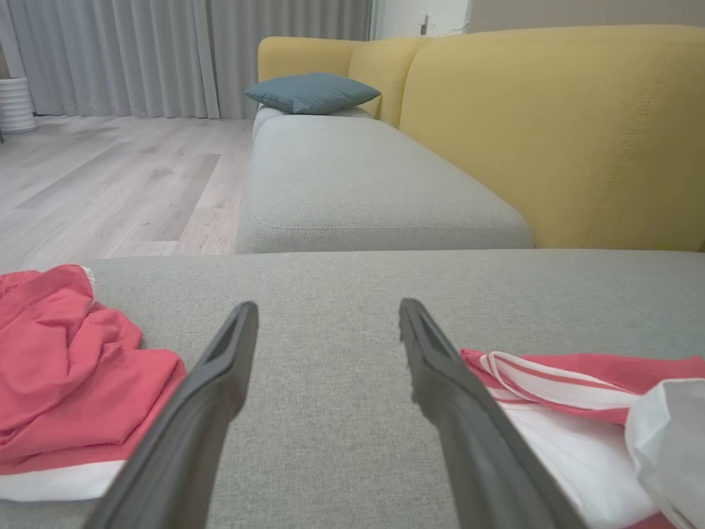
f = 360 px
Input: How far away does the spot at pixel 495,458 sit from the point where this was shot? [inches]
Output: I'd estimate 2.4 in.
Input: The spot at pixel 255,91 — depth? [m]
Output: I'd say 1.727 m.
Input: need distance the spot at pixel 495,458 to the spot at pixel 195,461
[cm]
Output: Looks like 5.2 cm.
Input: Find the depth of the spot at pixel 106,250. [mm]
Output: Maybe 1118 mm.
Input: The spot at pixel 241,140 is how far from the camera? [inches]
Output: Estimated at 104.4 in.
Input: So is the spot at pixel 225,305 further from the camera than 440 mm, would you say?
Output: No.
